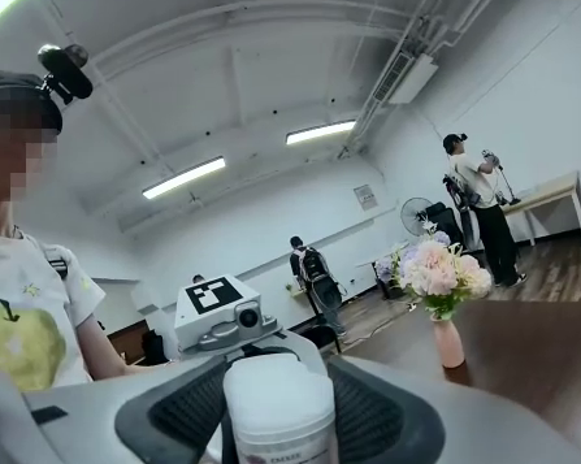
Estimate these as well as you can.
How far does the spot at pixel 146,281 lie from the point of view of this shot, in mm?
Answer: About 3304 millimetres from the camera.
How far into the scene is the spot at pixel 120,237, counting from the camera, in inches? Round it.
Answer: About 121 inches.
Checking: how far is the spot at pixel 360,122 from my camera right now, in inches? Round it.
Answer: It's roughly 131 inches from the lens.
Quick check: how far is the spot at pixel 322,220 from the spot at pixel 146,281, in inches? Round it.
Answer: The distance is about 149 inches.
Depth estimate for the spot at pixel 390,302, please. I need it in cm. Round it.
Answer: Maybe 289 centimetres.
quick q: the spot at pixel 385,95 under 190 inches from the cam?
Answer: Yes
